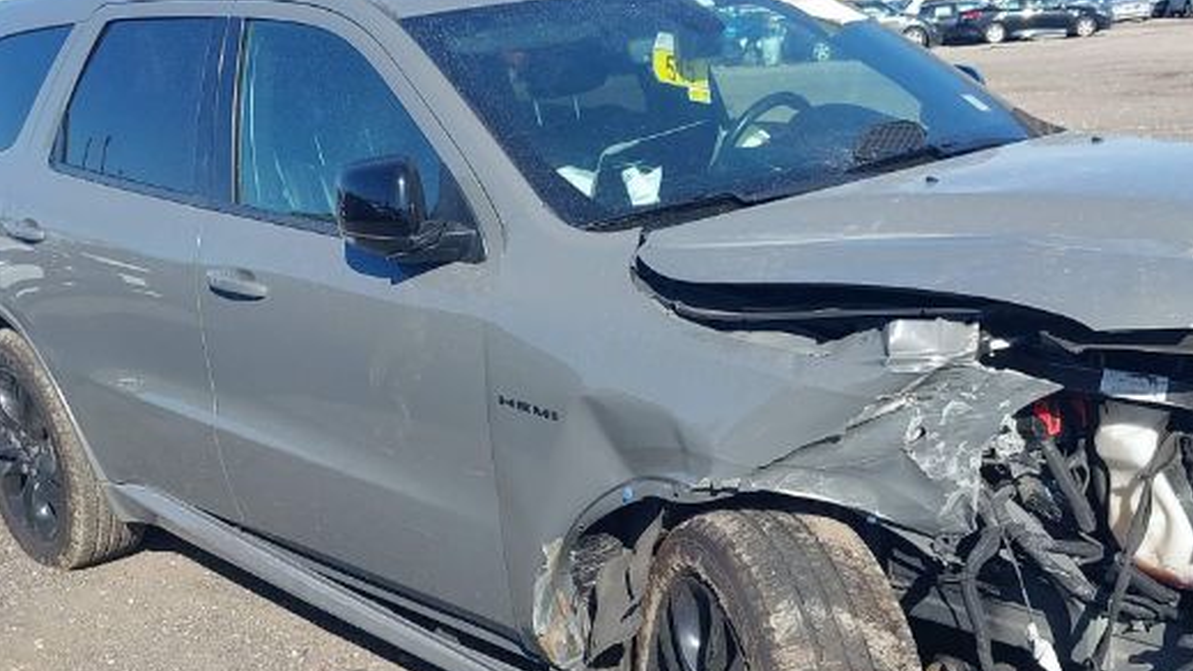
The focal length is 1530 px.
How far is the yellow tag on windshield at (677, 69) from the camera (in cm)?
385.2
